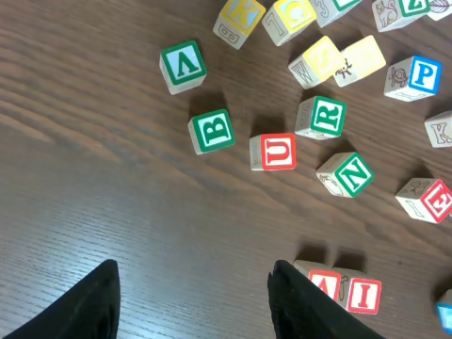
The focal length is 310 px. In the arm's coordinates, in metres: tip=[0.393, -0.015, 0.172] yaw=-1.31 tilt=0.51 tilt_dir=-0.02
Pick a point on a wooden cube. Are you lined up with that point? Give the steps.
Wooden cube: pixel (346, 175)
Going straight down, the gripper lands at: (160, 213)
Offset right in the picture ~ 0.156 m
Offset up in the picture ~ 0.035 m
Picture right, in the arm's axes = (cos(yaw), sin(yaw)) = (cos(-1.31), sin(-1.31)) = (0.258, -0.966)
Picture up, in the arm's axes = (-sin(yaw), cos(yaw)) = (0.966, 0.258)
Move = offset right * picture right + offset up * picture up = 0.156 * (0.258, -0.966) + 0.035 * (0.966, 0.258) = (0.074, -0.142) m
New position = tip + move = (0.393, -0.015) + (0.074, -0.142) = (0.467, -0.157) m
Length of the move = sqrt(0.074**2 + (-0.142)**2) = 0.160 m
Lined up (within 0.02 m)? 0.160 >= 0.02, so no
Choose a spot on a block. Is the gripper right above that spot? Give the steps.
Block: pixel (412, 80)
Going straight down, the gripper lands at: (160, 213)
Offset right in the picture ~ 0.221 m
Offset up in the picture ~ 0.121 m
Picture right, in the arm's axes = (cos(yaw), sin(yaw)) = (cos(-1.31), sin(-1.31)) = (0.258, -0.966)
Picture up, in the arm's axes = (-sin(yaw), cos(yaw)) = (0.966, 0.258)
Move = offset right * picture right + offset up * picture up = 0.221 * (0.258, -0.966) + 0.121 * (0.966, 0.258) = (0.174, -0.182) m
New position = tip + move = (0.393, -0.015) + (0.174, -0.182) = (0.567, -0.197) m
Length of the move = sqrt(0.174**2 + (-0.182)**2) = 0.252 m
Lined up (within 0.02 m)? 0.252 >= 0.02, so no
